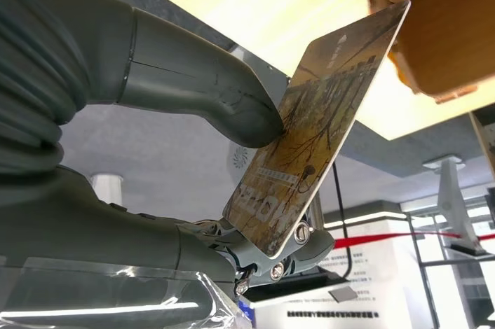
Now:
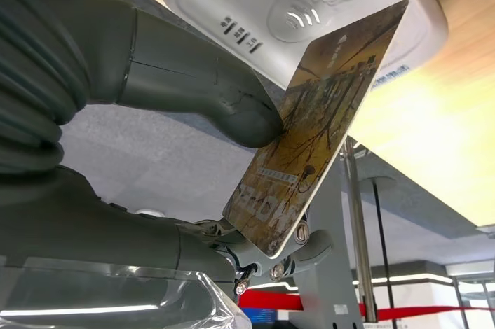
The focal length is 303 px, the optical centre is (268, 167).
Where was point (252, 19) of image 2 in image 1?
out of view
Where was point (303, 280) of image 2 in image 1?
hidden
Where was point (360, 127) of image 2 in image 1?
[233, 25]
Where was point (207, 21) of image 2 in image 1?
out of view
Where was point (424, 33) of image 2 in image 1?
out of view
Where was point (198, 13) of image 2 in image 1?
out of view
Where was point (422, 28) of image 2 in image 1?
out of view
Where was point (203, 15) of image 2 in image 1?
out of view
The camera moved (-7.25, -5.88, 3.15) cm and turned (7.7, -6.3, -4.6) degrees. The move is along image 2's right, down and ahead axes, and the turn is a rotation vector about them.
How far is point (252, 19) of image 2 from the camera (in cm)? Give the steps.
Same point in image 1: out of view, so can't triangulate
Depth by eye ≈ 13.6 cm
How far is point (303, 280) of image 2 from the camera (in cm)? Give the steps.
Same point in image 1: hidden, so can't triangulate
Depth by eye ≈ 103.5 cm
